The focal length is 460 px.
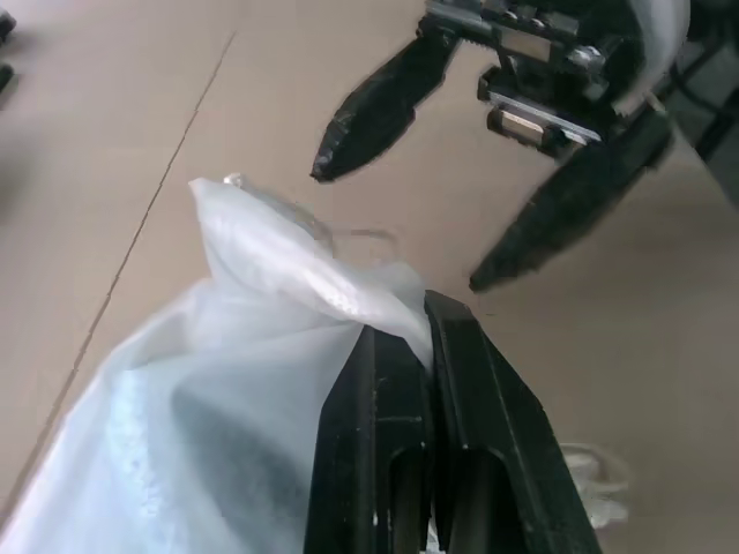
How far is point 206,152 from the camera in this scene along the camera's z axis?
315mm

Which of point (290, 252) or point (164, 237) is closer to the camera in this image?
point (290, 252)

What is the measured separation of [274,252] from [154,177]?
0.256m

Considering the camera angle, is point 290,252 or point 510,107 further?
point 510,107

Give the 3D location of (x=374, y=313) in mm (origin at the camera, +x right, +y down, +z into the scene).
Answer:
(1, 6, 73)

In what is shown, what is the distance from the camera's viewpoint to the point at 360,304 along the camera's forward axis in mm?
74

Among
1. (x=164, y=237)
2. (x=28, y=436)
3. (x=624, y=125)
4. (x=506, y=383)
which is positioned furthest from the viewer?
(x=164, y=237)

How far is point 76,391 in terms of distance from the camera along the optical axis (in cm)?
21.0

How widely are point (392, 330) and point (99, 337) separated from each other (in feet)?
0.695

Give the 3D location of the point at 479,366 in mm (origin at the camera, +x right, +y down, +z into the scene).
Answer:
(16, 13, 67)

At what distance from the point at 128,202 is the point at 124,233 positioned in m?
0.027

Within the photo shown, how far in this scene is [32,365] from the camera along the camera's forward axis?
21.8 cm

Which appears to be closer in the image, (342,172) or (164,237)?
(342,172)

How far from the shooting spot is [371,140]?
0.173 meters

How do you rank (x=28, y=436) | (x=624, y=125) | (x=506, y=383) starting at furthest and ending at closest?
(x=28, y=436) > (x=624, y=125) > (x=506, y=383)

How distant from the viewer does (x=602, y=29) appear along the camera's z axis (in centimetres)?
12.7

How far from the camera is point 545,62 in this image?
0.462 ft

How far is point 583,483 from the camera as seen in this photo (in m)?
0.176

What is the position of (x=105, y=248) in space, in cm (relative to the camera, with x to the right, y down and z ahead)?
(-15.4, -1.7, 26.2)

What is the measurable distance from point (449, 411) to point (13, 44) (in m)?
0.532

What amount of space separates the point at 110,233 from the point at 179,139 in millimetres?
94

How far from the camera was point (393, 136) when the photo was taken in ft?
0.583
